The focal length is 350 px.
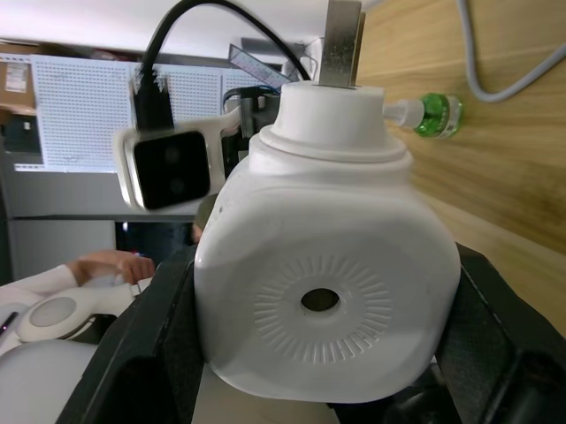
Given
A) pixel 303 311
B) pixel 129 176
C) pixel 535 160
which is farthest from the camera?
pixel 535 160

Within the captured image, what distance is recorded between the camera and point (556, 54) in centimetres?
23.5

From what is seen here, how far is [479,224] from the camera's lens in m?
0.31

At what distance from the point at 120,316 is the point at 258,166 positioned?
0.04m

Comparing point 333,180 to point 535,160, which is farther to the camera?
point 535,160

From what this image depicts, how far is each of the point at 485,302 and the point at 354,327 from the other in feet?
0.09

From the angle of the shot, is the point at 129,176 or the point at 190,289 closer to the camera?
the point at 190,289

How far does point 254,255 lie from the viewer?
0.228 feet

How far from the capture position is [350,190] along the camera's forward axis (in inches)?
2.68

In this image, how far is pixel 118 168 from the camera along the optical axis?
195 millimetres

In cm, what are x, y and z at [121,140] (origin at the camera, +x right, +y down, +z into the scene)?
(-9.1, -3.9, 19.1)

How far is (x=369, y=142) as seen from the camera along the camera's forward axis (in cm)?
7.1

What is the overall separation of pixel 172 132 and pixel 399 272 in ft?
0.54

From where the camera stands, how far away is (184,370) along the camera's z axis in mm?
69

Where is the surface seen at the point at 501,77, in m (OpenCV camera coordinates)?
(0.183, -0.112, 0.285)

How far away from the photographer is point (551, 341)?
0.06 m

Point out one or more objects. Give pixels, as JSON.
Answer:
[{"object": "grey cable", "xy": [492, 96]}]

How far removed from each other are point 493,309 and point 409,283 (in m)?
0.01
